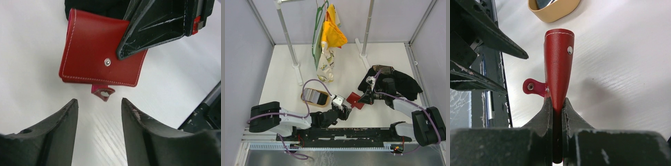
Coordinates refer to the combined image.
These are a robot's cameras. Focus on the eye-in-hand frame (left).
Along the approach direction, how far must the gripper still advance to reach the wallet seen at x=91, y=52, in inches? 1.8
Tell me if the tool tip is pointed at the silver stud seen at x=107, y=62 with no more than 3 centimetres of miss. Yes
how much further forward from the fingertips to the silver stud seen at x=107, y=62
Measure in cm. 4.8
